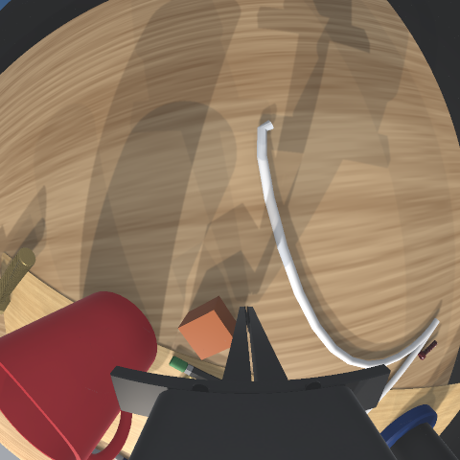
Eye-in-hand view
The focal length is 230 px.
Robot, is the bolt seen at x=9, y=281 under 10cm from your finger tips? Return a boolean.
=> False
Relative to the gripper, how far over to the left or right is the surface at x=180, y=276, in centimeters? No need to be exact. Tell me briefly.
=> Should be 5cm left.
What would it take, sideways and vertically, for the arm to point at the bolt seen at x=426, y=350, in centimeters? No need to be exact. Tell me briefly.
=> It needs 18cm right and 6cm down.
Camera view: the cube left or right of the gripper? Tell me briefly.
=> Looks like left.
